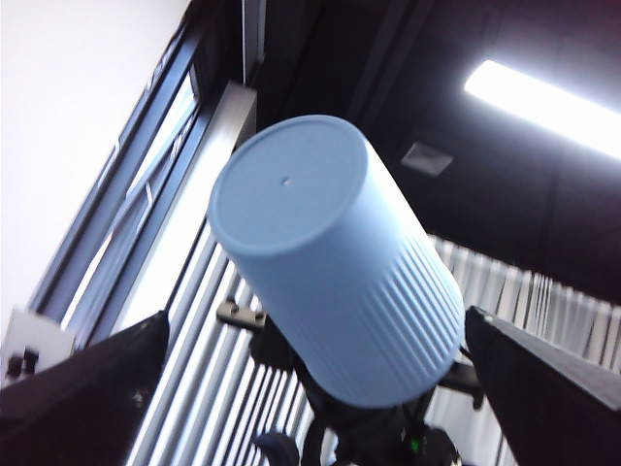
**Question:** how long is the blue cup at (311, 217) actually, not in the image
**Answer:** 13.8cm

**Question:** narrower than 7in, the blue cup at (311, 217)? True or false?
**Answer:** true

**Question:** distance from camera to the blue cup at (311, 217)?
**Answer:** 16.4cm

